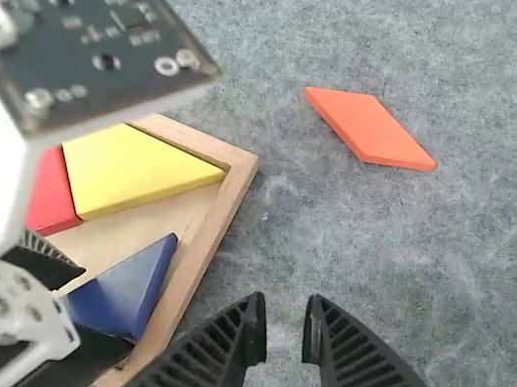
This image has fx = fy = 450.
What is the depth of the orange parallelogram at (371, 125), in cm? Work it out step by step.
True size ≈ 2.8 cm
Endpoints: (349, 147), (388, 110)
Size in pixels = √((388 - 349)² + (147 - 110)²) = 54 px
Depth = focal length · true size / size in pixels = 450 · 2.8 / 54 = 23.3 cm
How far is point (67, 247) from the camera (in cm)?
20.8
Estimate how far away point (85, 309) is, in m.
0.187
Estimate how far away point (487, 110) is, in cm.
23.5
